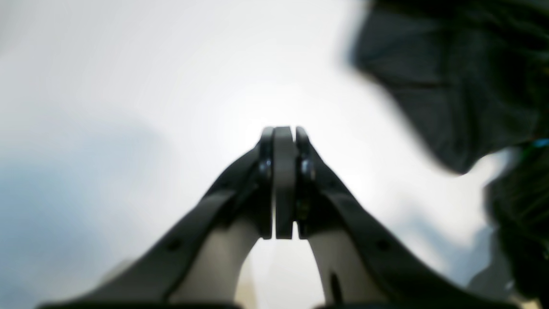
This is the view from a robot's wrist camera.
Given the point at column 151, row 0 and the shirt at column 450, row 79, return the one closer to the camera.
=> Should be the point at column 151, row 0.
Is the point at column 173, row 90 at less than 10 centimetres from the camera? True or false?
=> False.
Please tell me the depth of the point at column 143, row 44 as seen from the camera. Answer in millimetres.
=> That's 200 millimetres.
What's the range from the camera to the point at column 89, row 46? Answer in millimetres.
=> 192 millimetres.
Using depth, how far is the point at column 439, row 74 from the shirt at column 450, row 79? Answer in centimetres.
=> My estimate is 1.1 centimetres.
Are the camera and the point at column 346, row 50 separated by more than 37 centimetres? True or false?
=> False.
